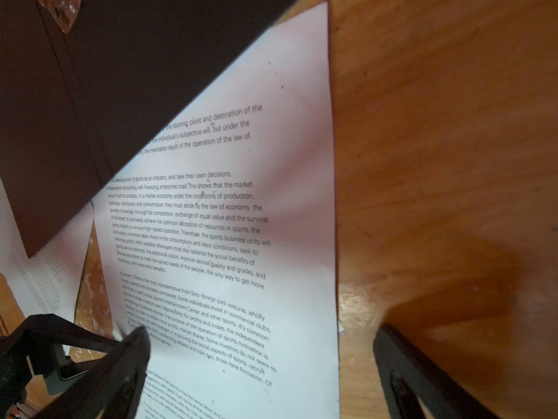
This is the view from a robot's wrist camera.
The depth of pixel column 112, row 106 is 154 millimeters.
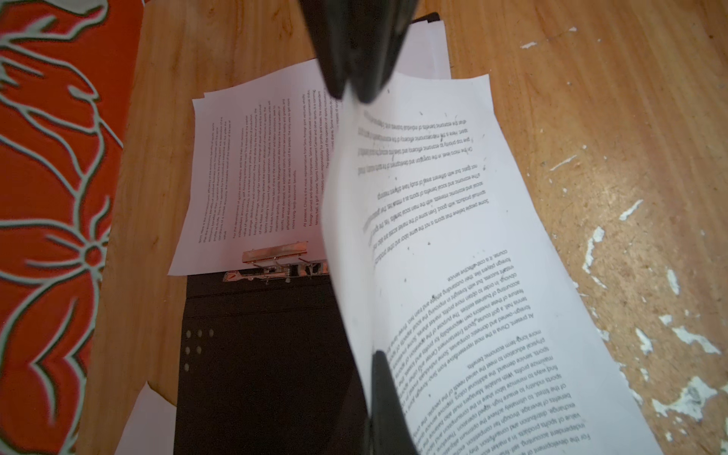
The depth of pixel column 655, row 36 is 194 millimeters.
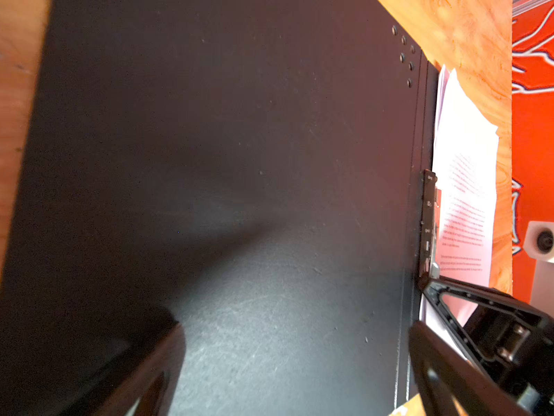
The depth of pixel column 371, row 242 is 177 millimeters.
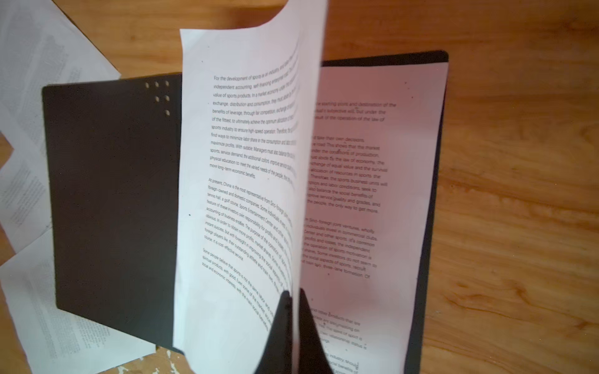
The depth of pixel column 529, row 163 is 149 millimeters.
